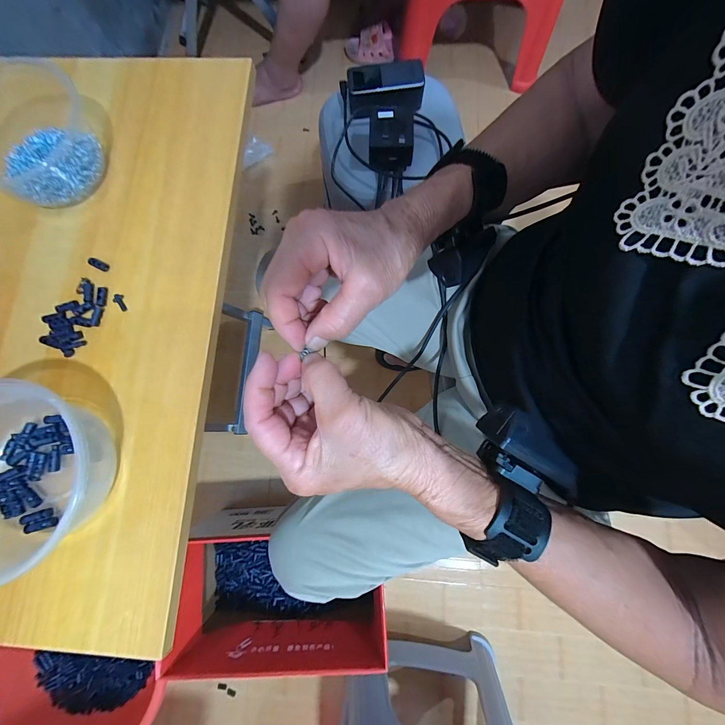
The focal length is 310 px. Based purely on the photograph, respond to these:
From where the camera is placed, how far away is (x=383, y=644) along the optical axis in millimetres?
531

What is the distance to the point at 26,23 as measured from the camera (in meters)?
0.664

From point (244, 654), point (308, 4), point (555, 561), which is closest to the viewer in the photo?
point (555, 561)

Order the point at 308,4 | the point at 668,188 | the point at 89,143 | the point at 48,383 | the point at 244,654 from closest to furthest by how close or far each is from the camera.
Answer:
the point at 668,188 → the point at 48,383 → the point at 89,143 → the point at 244,654 → the point at 308,4

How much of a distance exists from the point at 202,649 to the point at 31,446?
1.686ft

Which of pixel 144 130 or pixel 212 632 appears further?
pixel 212 632

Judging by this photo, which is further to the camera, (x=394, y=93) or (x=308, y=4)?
(x=308, y=4)

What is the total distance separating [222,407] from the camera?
76.5 centimetres

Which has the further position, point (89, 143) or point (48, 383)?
point (89, 143)

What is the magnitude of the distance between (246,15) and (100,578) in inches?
64.89

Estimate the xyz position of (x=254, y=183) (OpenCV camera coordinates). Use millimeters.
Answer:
(-319, -529, 923)

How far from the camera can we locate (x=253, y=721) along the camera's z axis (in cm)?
67.0

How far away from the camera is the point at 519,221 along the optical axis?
14.69 inches

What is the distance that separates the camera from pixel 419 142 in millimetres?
574

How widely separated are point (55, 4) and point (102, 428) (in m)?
1.084

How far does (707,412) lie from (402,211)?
191 mm

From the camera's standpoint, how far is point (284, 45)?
79.8cm

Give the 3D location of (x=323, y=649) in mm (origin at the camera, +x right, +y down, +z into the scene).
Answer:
(-68, 497, 540)

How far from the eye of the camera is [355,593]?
349 millimetres

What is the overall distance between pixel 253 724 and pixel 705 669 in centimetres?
89.2

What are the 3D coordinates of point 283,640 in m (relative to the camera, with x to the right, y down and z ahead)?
(-0.142, 0.502, 0.563)

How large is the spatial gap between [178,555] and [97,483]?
9.4cm

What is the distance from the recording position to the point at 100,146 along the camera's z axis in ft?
1.101
